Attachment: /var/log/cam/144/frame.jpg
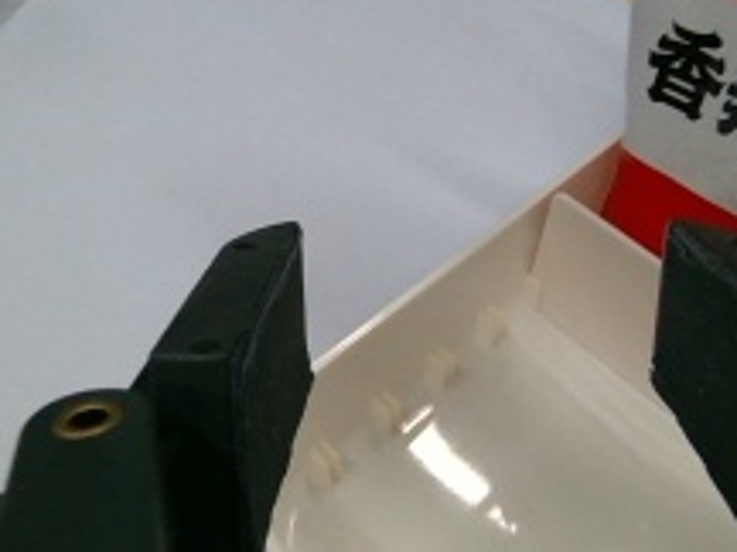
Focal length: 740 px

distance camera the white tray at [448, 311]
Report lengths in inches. About 9.3 inches.
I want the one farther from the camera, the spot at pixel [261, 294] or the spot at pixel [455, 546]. The spot at pixel [455, 546].
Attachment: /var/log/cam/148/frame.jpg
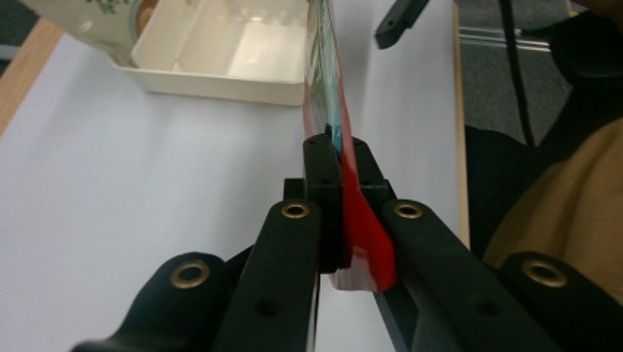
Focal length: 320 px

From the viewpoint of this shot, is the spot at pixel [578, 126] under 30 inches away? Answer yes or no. Yes.
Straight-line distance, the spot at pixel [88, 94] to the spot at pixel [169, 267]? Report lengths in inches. About 16.3 inches.
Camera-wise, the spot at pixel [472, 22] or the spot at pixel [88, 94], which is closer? The spot at pixel [88, 94].
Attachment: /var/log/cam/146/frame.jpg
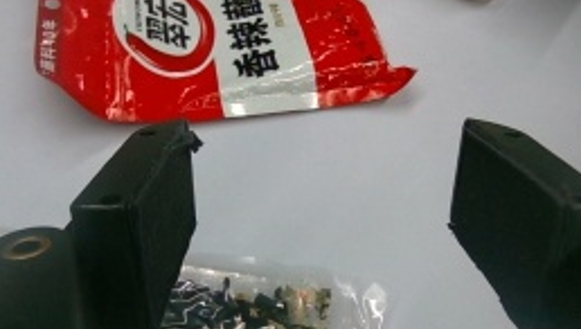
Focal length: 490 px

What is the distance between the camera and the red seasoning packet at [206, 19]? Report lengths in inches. About 12.9 inches.
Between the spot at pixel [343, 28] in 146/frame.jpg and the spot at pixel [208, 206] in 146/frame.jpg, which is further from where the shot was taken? The spot at pixel [343, 28] in 146/frame.jpg.
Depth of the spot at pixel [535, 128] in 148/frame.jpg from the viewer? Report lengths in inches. About 41.5 inches.
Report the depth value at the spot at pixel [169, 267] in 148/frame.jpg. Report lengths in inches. About 2.5 inches.
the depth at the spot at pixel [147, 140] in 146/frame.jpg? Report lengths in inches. About 3.9 inches.
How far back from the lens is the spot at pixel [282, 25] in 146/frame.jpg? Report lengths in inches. About 12.6 inches.
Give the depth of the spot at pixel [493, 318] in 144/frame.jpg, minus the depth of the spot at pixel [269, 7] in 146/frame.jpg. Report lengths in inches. -2.9 inches.
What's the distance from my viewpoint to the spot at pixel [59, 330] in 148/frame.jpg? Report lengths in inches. About 11.0 inches.
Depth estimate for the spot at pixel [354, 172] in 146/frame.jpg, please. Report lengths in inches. About 11.0 inches.
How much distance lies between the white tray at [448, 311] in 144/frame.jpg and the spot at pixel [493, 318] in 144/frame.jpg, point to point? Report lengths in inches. About 1.1 inches.
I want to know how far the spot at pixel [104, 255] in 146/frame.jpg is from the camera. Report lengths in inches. About 3.0 inches.
